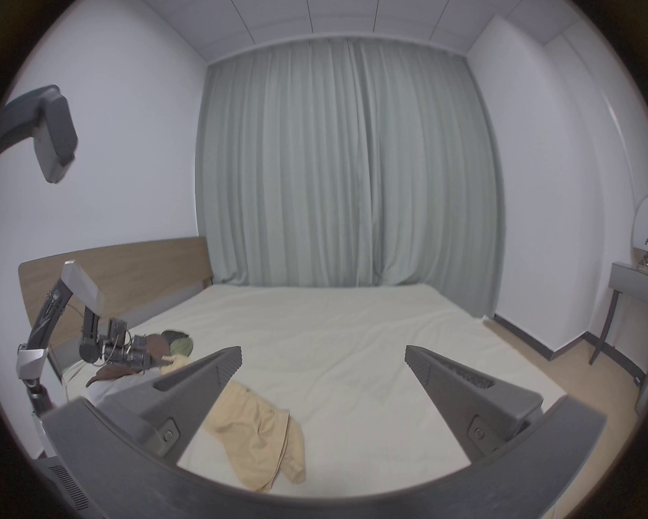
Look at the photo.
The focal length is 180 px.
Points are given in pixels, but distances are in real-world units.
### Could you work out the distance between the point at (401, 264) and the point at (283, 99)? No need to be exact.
175 cm

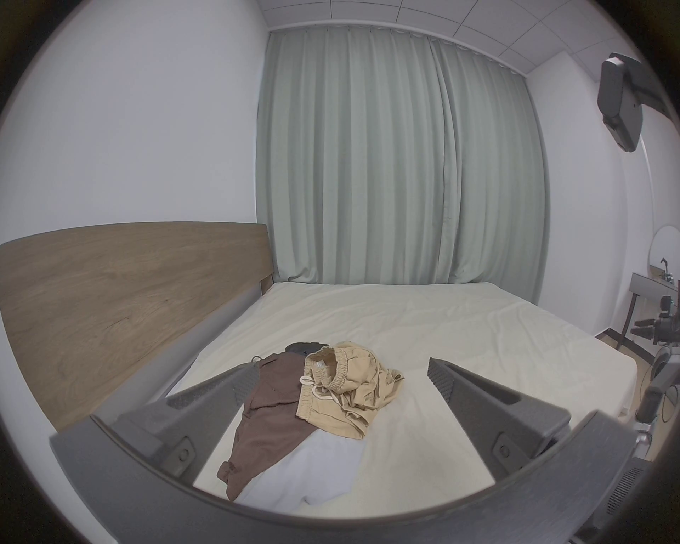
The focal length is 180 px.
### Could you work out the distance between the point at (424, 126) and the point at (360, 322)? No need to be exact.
155 cm

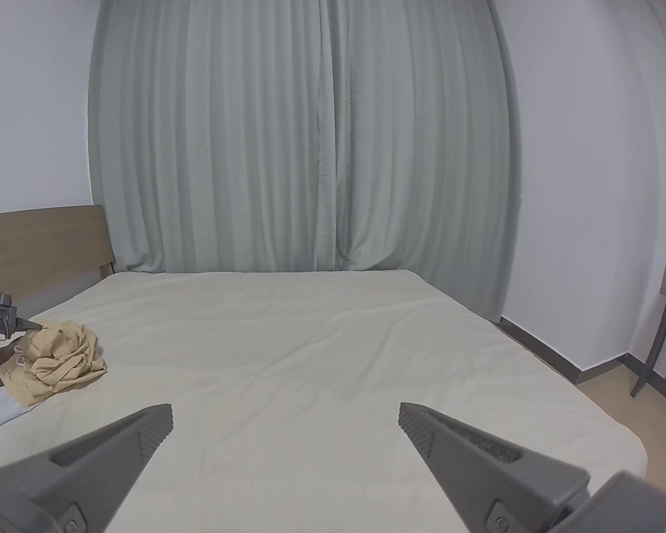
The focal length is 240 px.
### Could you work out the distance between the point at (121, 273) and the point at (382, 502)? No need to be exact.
174 cm

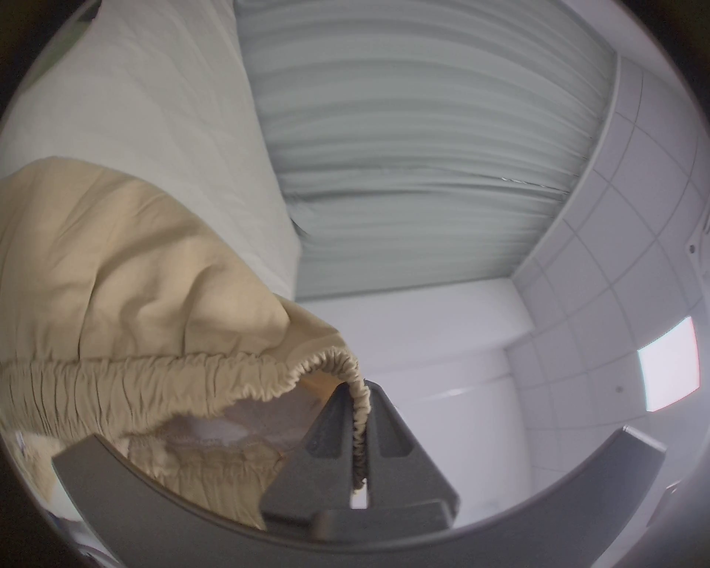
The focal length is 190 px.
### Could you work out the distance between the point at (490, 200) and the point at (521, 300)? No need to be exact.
163 cm

